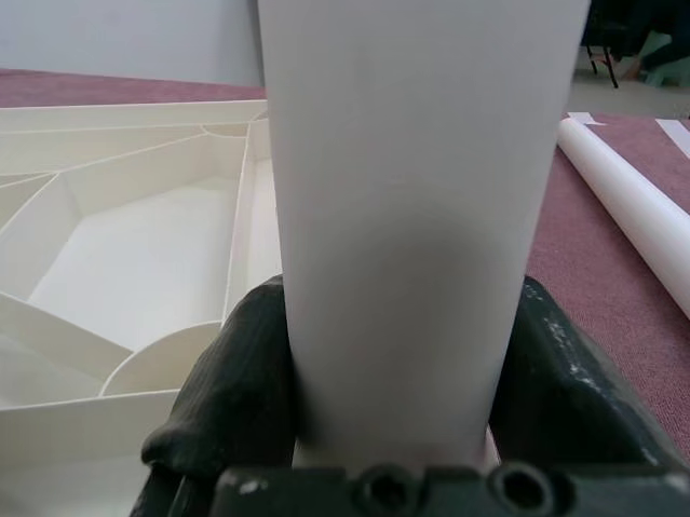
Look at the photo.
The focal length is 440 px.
Operator: I want to know how far the spot at (538, 357) is from the camera. Report lengths in m. Tell me briefly.
Robot: Depth: 0.063 meters.
Operator: What's the camera depth reading for the spot at (259, 330), in m? Tell me briefly.
Robot: About 0.068 meters from the camera.
Operator: Depth reading at the spot at (582, 205), in m? Answer in a sentence.
Robot: The camera is 0.287 meters from the spot at (582, 205).
Operator: Estimate the real-world distance between the spot at (394, 434) and the spot at (325, 388). Report lengths in m. Tell me briefly.
Robot: Just about 0.013 meters.
Operator: Tell me the distance from the viewpoint to the spot at (475, 405). Report lengths in m. Tell me briefly.
Robot: 0.067 meters or so.
Operator: How far away does the spot at (325, 388) sit from the point where this was shot, in m? Answer in a sentence.
Robot: That's 0.066 meters.
Operator: From the spot at (303, 382), how far is the spot at (259, 330), in m? Tell me briefly.
Robot: Roughly 0.011 meters.
